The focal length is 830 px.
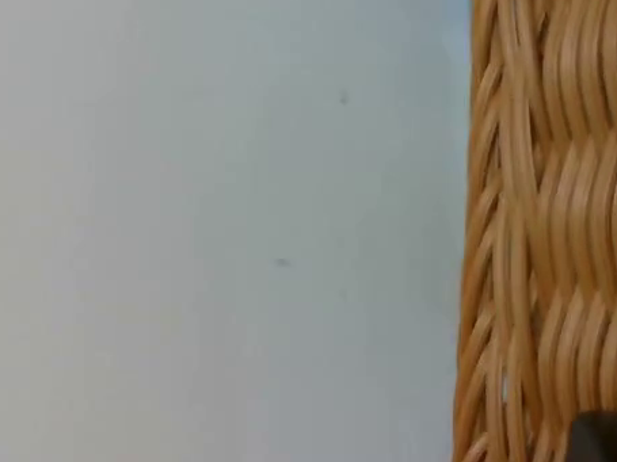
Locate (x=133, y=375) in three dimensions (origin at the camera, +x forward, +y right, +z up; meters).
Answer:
(0.276, -0.057, -0.047)

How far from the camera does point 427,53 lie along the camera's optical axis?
35.8cm

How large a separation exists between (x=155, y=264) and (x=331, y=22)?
0.124m

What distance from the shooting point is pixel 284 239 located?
31.3 cm

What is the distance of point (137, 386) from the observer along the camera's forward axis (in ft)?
0.908

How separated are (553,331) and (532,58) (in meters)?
0.044

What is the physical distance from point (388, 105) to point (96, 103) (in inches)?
4.77

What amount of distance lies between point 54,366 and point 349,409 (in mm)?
111

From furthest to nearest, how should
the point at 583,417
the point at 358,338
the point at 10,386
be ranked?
1. the point at 358,338
2. the point at 10,386
3. the point at 583,417

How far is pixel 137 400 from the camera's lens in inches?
10.87

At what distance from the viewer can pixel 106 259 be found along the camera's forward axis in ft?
0.908

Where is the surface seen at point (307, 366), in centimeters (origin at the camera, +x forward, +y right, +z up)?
(31.2, 0.0, -5.1)

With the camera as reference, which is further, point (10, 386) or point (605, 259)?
point (10, 386)

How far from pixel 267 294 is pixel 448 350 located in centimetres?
8.6

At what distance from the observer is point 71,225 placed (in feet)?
0.894

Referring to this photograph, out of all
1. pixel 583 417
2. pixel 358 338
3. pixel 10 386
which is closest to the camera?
pixel 583 417

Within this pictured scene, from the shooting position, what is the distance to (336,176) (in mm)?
328

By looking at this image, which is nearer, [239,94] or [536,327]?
[536,327]

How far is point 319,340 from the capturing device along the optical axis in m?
0.316

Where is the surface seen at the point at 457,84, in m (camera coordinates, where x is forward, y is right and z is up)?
(0.365, 0.066, 0.065)

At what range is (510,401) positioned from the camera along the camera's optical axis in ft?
0.436

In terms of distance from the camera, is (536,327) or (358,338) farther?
(358,338)

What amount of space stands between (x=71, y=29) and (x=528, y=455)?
216 millimetres
